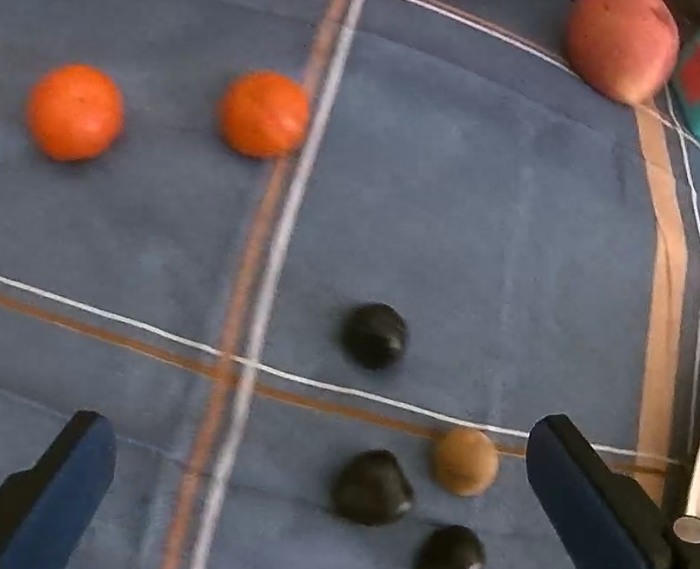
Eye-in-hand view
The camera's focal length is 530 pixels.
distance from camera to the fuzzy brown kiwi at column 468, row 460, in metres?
around 0.186m
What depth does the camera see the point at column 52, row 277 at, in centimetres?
around 17.8cm
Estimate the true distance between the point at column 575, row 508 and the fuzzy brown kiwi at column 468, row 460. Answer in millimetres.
around 102mm
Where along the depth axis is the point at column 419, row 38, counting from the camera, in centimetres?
around 26.0cm
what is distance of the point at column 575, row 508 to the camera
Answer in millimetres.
around 86mm
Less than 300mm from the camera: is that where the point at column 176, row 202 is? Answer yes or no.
yes
